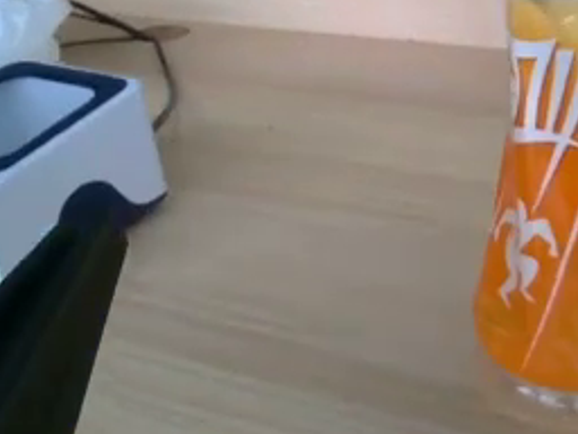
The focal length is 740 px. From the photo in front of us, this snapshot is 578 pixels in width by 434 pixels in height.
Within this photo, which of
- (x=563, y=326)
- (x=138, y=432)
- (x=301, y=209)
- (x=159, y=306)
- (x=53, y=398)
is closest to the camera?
(x=53, y=398)

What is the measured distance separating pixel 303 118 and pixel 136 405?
0.264 m

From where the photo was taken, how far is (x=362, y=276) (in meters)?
0.340

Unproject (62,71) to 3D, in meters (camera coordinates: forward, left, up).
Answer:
(0.400, 0.115, 0.074)

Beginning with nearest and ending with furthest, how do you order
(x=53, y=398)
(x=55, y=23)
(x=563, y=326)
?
(x=53, y=398) → (x=563, y=326) → (x=55, y=23)

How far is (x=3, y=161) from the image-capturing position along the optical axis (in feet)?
1.082

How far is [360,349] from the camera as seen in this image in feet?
0.981

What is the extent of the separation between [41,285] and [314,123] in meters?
0.399

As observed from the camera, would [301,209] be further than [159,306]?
Yes

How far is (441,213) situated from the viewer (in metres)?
0.381

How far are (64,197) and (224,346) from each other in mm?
105

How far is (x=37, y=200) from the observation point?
33.7cm

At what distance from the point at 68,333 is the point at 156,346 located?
21.7 cm

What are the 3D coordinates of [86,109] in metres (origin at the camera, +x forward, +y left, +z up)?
(0.361, 0.093, 0.049)

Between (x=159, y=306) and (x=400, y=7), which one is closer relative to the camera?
(x=159, y=306)

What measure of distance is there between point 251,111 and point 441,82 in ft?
0.453

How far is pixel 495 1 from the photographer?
1.885ft

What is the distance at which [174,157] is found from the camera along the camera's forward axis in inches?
18.30

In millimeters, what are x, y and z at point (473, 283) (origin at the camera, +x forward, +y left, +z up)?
(329, -83, -30)

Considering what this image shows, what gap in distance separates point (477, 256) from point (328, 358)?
0.096 m

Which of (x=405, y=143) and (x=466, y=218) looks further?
(x=405, y=143)

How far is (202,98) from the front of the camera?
54.8 centimetres

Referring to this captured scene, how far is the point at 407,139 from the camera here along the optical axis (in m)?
0.459
